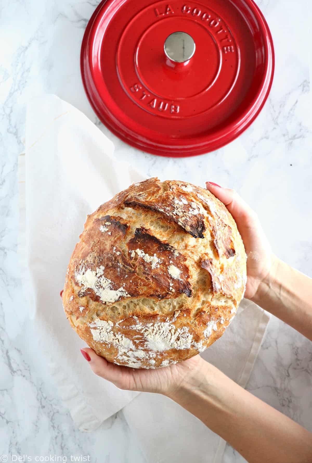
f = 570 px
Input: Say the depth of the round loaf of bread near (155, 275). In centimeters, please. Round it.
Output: I'd estimate 63 cm.
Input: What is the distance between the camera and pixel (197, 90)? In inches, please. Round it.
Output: Pixel (197, 90) sits about 34 in away.
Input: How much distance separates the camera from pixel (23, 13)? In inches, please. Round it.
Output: Roughly 35 in from the viewpoint.
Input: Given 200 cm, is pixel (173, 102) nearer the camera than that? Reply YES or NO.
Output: YES.
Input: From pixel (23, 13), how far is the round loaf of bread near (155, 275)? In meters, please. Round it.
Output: About 0.50 m, straight-line.
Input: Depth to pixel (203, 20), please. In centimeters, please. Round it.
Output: Depth: 88 cm.
